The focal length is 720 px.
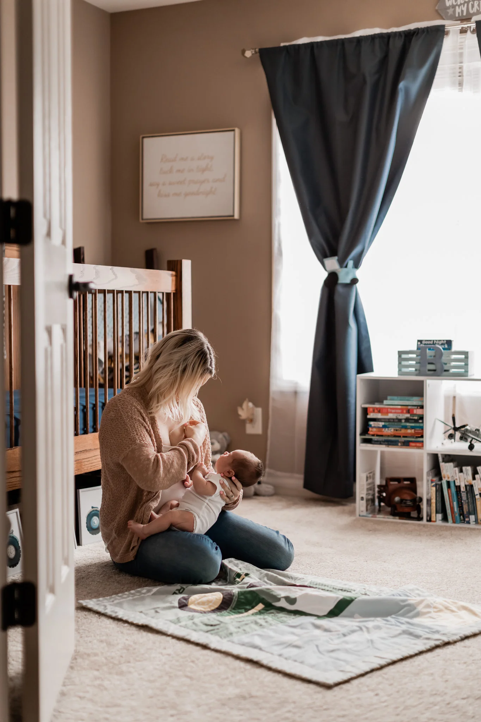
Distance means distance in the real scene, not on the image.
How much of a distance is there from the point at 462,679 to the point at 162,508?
0.95 meters

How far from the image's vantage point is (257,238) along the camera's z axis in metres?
3.51

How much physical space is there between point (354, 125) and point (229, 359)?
1.25m

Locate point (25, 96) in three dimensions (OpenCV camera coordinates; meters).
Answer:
(-0.35, -0.43, 1.18)

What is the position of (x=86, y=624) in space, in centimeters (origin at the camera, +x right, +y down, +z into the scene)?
(-38, 64, 175)

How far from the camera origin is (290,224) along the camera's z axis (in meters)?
3.45

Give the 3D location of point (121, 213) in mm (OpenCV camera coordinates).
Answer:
(-628, -778, 3799)

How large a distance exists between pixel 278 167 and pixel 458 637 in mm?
2374

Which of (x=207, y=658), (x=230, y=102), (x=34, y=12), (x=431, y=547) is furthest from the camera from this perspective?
(x=230, y=102)

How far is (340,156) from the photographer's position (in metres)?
3.22

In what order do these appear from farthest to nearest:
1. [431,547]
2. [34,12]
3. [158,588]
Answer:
[431,547], [158,588], [34,12]

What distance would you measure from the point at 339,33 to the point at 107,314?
5.46 ft

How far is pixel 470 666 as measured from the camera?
1532mm

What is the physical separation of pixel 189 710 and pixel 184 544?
2.13 feet

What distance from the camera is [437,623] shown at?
1.73m

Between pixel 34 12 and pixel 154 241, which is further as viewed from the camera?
pixel 154 241

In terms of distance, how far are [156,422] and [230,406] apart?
1.52m

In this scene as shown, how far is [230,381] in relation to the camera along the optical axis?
360 centimetres

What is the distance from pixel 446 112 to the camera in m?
3.12

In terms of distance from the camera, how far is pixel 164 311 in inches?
109

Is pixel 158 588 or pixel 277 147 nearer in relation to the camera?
pixel 158 588

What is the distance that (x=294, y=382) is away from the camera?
345 centimetres

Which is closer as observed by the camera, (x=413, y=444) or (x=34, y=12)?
(x=34, y=12)
